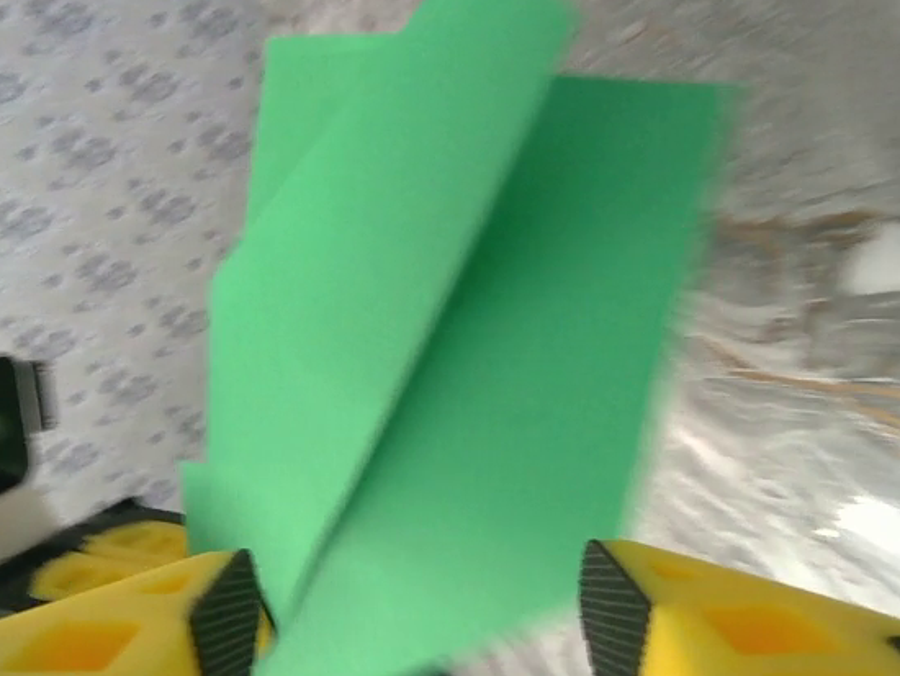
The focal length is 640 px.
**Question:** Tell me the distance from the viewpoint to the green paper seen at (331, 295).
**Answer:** 12.1 centimetres

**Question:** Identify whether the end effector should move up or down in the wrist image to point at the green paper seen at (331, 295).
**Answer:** up

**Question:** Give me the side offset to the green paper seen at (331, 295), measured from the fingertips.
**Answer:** left: 1.6 centimetres

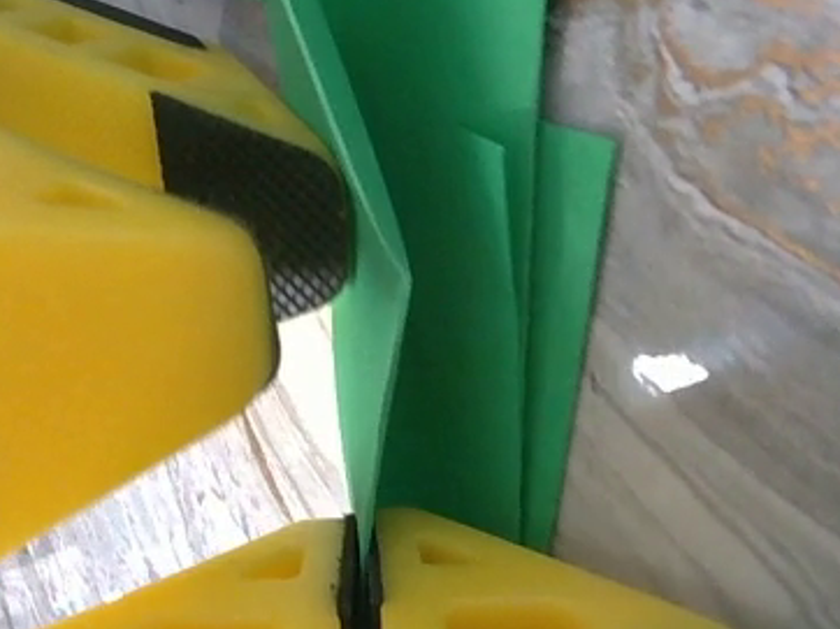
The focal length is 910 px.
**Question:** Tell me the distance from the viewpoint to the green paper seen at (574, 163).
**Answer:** 7.8 centimetres

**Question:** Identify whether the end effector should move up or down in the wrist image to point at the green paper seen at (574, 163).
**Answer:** up

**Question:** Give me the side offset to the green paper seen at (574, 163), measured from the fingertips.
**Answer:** right: 1.8 centimetres

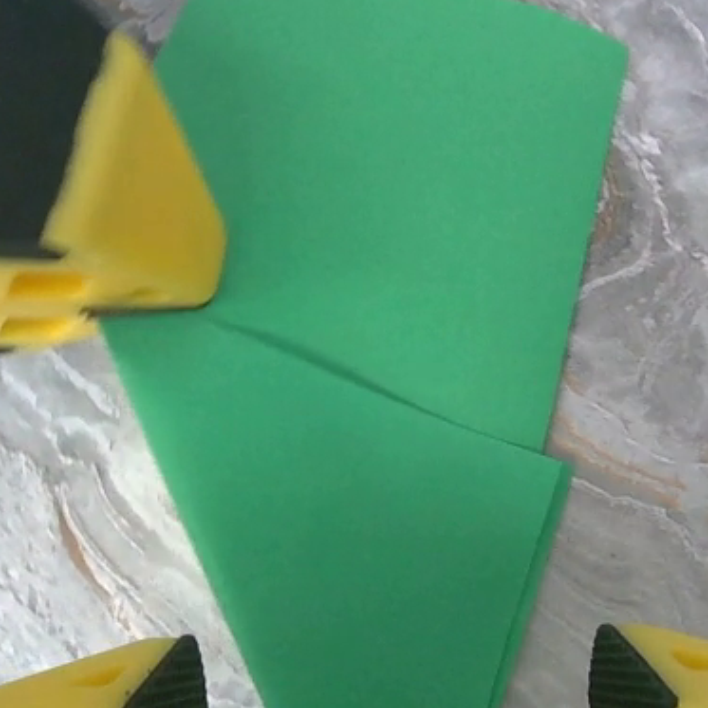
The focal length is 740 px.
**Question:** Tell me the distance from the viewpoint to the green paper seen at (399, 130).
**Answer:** 16.0 centimetres

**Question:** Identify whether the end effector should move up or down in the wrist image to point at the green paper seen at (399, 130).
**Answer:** up

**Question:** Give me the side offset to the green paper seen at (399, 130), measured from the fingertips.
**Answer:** right: 0.2 centimetres

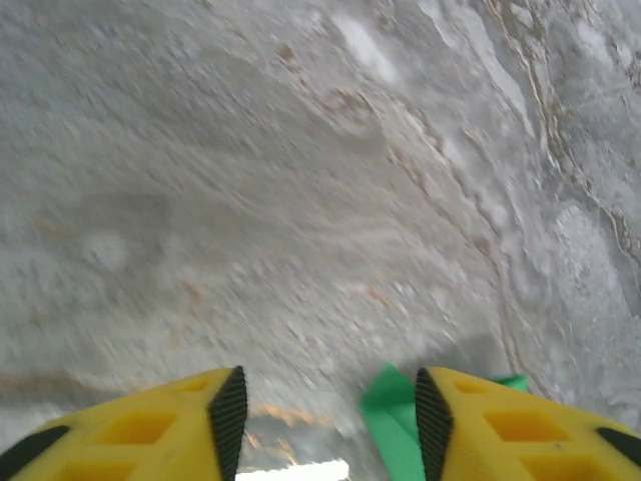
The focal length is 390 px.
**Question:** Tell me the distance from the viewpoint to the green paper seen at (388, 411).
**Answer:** 15.3 centimetres

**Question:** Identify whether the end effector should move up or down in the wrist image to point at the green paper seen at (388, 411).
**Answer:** down

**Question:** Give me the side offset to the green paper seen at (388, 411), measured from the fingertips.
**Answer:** right: 2.3 centimetres

